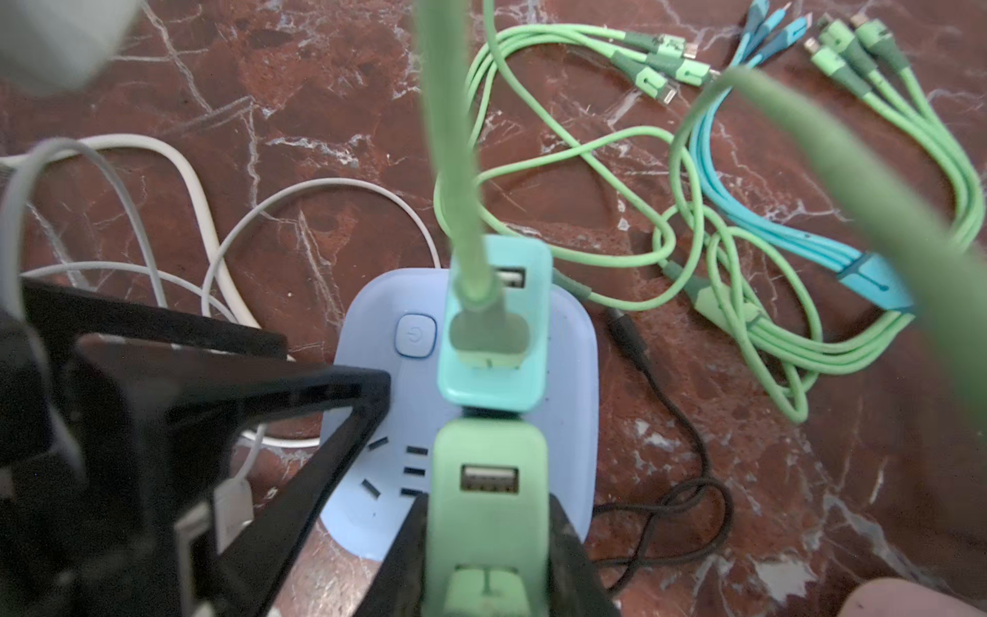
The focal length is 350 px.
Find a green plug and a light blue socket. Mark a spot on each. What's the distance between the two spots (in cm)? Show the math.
Green plug: at (834, 67), depth ~ 17.9 cm
Light blue socket: at (471, 386), depth ~ 8.0 cm
Difference across the image ~ 22.7 cm
Depth difference = 17.9 - 8.0 = 9.9 cm
Distance = sqrt(difference across the image**2 + depth difference**2) = sqrt(22.7**2 + 9.9**2) = 24.8 cm
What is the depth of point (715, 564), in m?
0.14
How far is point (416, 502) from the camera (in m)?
0.09
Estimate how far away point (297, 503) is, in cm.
9.1
